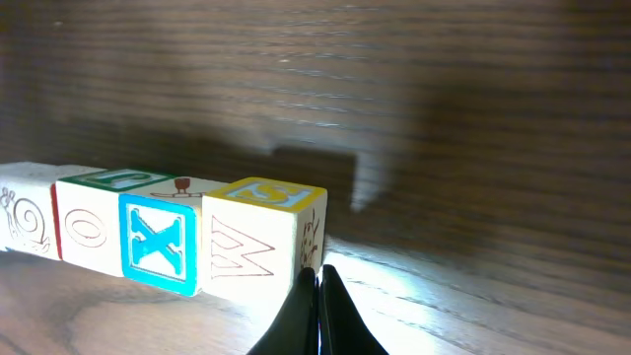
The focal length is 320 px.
> What's the distance from my viewpoint to the cube at column 30, row 236? Give it in inches. Format: JSON
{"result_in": 4.3}
> Planning a pinch grasp: is the snail-picture block at column 263, row 212 narrower than the 3 inches finger gap? Format: JSON
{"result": true}
> From this vantage point, how far off is the snail-picture block at column 263, row 212? Give it in inches. Format: JSON
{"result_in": 3.3}
> Straight-line distance, the cube at column 30, row 236 to the snail-picture block at column 263, row 212? Give it in inches. Format: JSON
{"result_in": 3.6}
